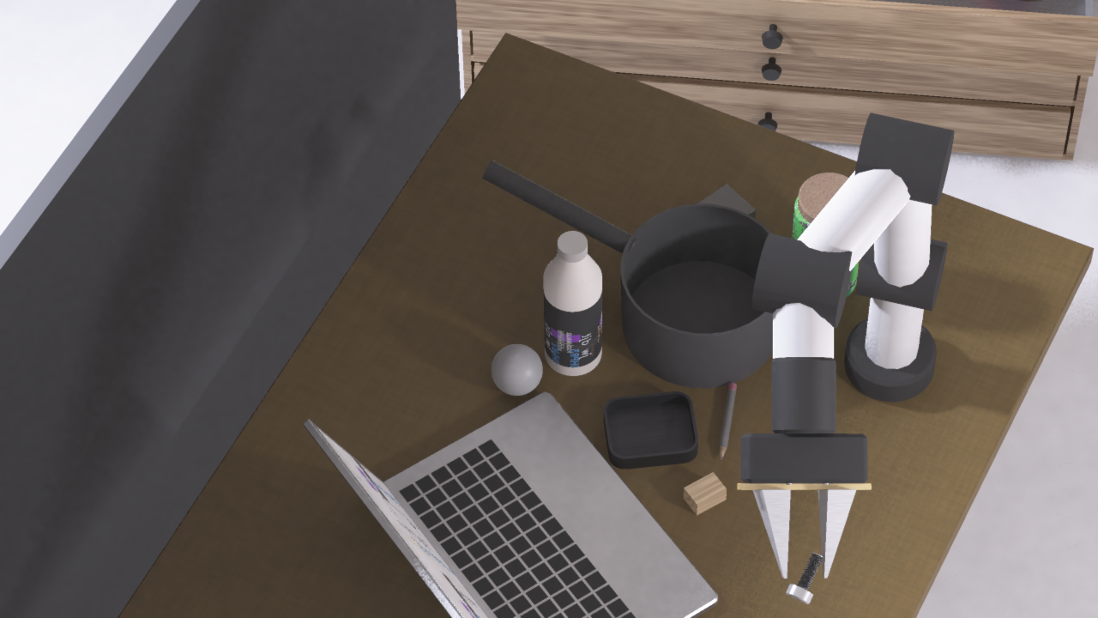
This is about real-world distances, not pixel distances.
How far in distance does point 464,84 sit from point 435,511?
1396 mm

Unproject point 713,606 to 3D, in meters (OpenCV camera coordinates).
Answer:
(0.161, 0.291, 3.144)

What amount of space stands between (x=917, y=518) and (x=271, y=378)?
747 mm

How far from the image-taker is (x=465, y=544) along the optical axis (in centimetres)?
317.9

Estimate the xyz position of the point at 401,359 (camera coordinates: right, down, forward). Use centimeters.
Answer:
(-15.4, 5.2, 333.0)

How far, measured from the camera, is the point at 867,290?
3167 millimetres

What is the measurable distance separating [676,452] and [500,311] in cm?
26.4

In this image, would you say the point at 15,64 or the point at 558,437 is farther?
the point at 15,64

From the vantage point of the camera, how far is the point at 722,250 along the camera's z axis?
337.7 centimetres

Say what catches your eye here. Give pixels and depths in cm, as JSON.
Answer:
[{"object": "laptop", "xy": [527, 524], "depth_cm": 319.2}, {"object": "bolt", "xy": [805, 580], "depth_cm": 285.5}]

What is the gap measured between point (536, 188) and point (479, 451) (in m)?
0.283

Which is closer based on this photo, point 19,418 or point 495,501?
point 19,418

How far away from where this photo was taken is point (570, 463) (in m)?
3.237

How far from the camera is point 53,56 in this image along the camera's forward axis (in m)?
4.624

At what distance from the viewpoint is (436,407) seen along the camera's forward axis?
3294mm

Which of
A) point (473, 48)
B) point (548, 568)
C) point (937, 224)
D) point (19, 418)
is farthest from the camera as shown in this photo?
point (473, 48)

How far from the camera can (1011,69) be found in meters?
4.112

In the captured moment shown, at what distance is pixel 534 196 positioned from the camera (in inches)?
130.46
